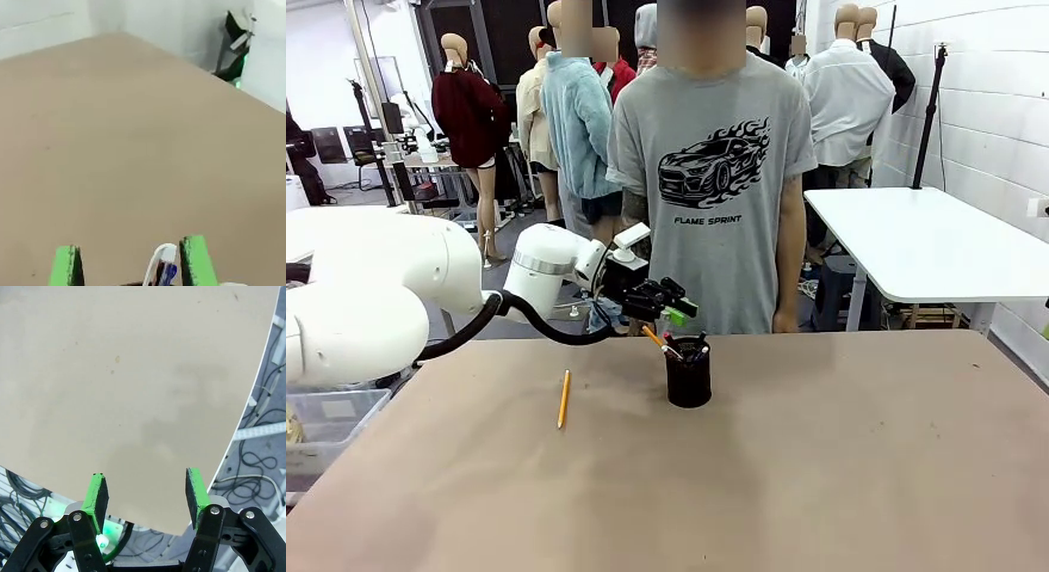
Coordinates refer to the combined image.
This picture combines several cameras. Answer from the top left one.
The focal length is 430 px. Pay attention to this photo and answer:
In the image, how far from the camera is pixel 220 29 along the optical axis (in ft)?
7.345

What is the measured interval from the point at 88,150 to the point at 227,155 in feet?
0.524

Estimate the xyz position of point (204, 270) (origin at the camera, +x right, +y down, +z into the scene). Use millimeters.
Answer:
(19, 39, 128)

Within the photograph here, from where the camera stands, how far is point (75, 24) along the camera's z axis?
69.80 inches

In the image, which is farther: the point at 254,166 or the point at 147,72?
the point at 147,72

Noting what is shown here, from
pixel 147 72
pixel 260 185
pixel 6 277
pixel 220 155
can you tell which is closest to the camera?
pixel 6 277

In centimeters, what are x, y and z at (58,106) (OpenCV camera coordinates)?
(-11.5, -5.1, 58.2)

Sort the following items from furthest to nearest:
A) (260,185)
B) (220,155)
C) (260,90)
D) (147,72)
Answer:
1. (260,90)
2. (147,72)
3. (220,155)
4. (260,185)

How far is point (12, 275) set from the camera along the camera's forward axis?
1.117 ft

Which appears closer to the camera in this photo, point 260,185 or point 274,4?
point 260,185

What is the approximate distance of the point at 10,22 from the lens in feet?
5.285

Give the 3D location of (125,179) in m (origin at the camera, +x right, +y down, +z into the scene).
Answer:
(-0.018, 0.039, 0.450)

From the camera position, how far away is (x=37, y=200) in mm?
422

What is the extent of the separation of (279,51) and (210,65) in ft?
5.269

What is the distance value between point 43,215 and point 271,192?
23.2cm

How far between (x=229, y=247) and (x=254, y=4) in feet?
1.703

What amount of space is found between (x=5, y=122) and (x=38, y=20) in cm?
124.9

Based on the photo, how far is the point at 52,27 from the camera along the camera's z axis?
1725mm

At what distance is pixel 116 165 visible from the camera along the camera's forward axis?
0.471 m

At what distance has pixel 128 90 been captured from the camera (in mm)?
618

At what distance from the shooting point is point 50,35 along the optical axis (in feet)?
5.692

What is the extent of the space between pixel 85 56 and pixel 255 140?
1.138 ft

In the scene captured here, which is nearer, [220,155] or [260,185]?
[260,185]
